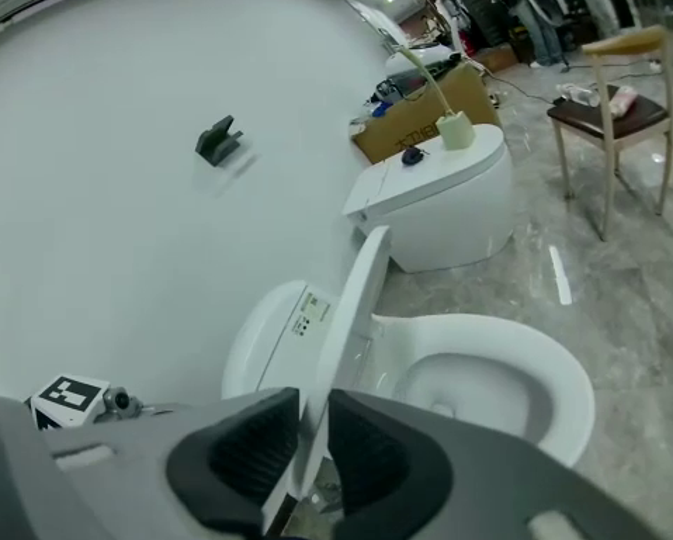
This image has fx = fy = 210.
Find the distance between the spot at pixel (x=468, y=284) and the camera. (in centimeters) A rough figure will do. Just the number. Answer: 88
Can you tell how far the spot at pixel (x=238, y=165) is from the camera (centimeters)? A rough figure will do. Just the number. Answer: 75
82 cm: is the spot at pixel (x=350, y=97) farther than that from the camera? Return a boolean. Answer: True
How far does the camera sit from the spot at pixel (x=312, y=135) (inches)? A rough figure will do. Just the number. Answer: 42
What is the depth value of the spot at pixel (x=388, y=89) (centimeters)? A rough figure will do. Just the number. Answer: 107
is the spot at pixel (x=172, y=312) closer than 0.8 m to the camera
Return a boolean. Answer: True
